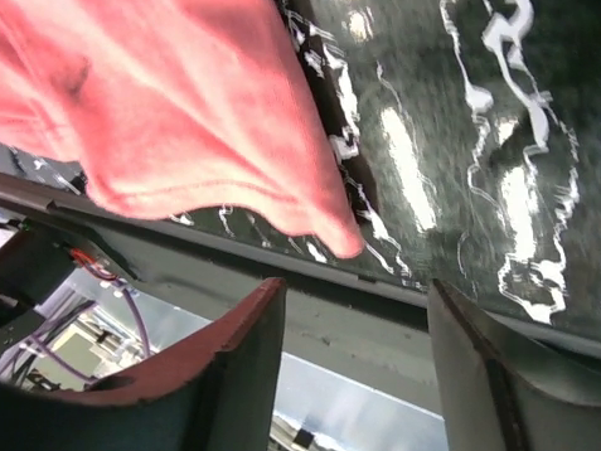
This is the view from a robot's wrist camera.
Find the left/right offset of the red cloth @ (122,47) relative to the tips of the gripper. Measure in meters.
It's 0.070 m to the left.

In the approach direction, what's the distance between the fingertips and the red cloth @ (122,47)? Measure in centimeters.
5.5 cm in the pointing direction.

